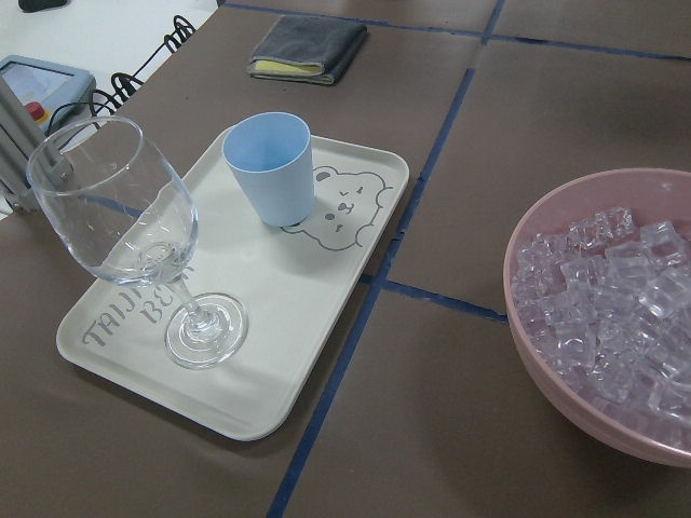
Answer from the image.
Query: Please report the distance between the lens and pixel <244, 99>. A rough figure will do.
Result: Around 61 cm.
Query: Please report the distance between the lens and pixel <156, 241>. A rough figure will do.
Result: Around 30 cm.
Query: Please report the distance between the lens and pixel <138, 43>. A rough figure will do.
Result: Around 86 cm.
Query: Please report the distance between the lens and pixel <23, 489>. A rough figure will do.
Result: Around 36 cm.
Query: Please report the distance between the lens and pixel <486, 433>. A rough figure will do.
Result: Around 35 cm.
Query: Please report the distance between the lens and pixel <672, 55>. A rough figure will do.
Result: Around 57 cm.
